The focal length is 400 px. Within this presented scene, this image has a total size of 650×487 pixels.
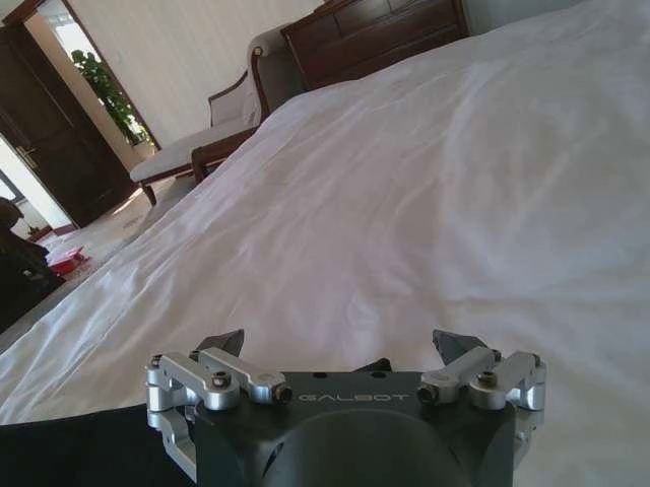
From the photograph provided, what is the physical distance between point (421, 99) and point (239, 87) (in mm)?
3091

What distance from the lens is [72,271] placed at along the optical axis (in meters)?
3.146

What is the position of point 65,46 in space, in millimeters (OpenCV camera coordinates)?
(-2762, -2182, 4276)

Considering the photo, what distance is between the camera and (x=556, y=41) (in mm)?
737

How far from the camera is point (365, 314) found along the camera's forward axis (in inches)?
13.87

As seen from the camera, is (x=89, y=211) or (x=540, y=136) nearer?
(x=540, y=136)

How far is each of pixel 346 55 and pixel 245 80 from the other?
1140 mm

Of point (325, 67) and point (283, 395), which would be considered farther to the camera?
point (325, 67)

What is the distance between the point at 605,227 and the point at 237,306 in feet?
1.153

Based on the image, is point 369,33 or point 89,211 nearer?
point 369,33

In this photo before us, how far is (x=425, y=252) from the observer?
384 mm

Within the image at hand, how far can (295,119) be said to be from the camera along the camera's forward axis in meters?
1.120

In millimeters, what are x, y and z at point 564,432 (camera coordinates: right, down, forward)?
(131, 100, 212)

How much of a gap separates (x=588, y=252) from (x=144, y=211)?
398.8 cm

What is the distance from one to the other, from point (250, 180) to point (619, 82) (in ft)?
1.918

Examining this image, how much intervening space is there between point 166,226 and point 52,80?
15.615 ft

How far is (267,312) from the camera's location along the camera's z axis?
0.409m

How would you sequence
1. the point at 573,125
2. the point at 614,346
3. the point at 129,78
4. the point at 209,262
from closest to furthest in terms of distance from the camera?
the point at 614,346 < the point at 573,125 < the point at 209,262 < the point at 129,78

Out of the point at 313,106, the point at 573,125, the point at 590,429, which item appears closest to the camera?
the point at 590,429

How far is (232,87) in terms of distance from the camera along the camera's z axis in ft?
11.729

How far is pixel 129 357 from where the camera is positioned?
434 millimetres

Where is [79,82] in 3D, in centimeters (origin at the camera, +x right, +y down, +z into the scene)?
(-280.9, -192.2, 460.6)

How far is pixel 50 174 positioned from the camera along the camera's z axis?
4198 mm
